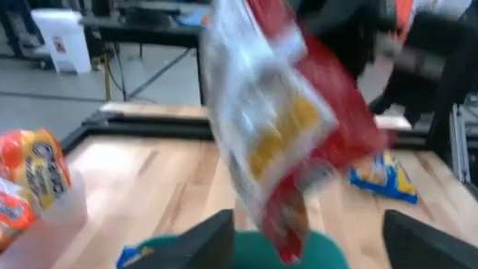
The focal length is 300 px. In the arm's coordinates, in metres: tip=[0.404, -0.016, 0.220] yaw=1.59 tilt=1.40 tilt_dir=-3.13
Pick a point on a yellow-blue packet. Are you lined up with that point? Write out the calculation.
Yellow-blue packet: pixel (379, 176)
Going straight down, the gripper lands at: (310, 222)
Offset right in the image ≈ 0.158 m
Offset up in the image ≈ 0.333 m
Image right, in the arm's axes = (cos(yaw), sin(yaw)) = (cos(1.59), sin(1.59)) = (-0.019, 1.000)
Image up, in the arm's axes = (-sin(yaw), cos(yaw)) = (-1.000, -0.019)
Move = offset right · image right + offset up · image up = 0.158 · (-0.019, 1.000) + 0.333 · (-1.000, -0.019) = (-0.336, 0.152) m
New position = tip + move = (0.404, -0.016) + (-0.336, 0.152) = (0.068, 0.136) m
Distance to move = √((-0.336)² + 0.152²) = 0.369 m
Lined up (within 0.02 m)? 0.369 ≥ 0.02, so no
